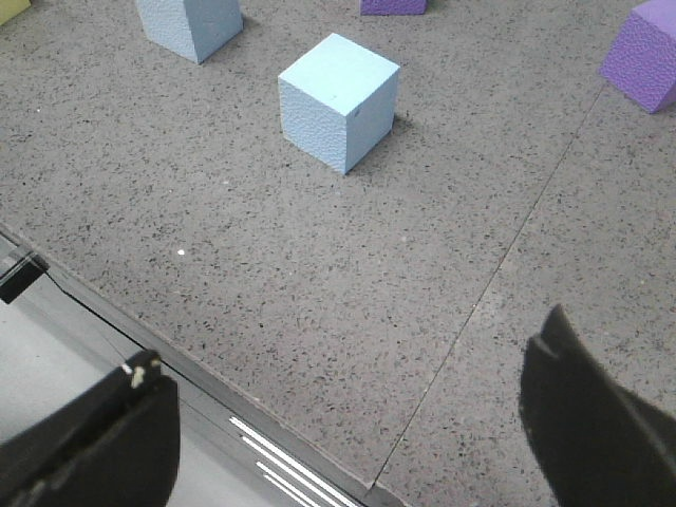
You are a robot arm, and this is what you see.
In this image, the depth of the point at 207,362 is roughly 30.2 cm.
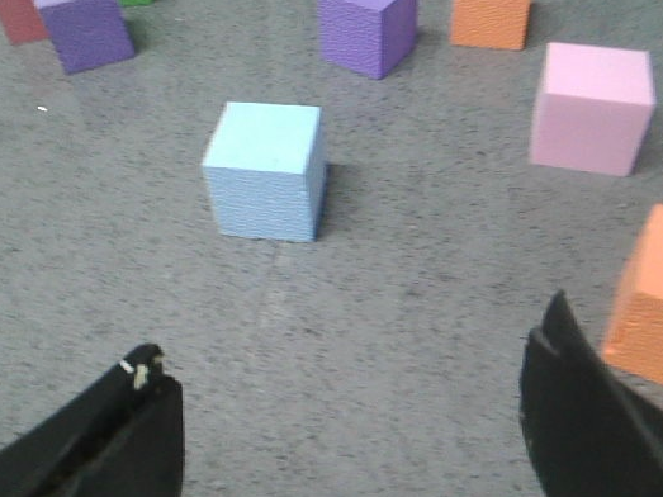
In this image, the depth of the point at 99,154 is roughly 45.2 cm.
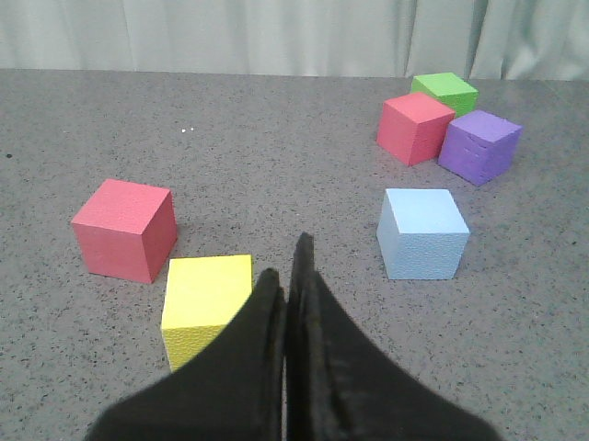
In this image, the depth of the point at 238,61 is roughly 73.4 cm.
